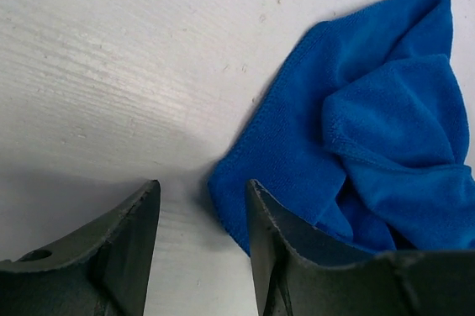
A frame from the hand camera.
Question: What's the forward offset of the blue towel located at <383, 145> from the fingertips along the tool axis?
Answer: 3.7 centimeters.

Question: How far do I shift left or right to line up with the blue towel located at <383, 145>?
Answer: Right: 10.2 centimeters.

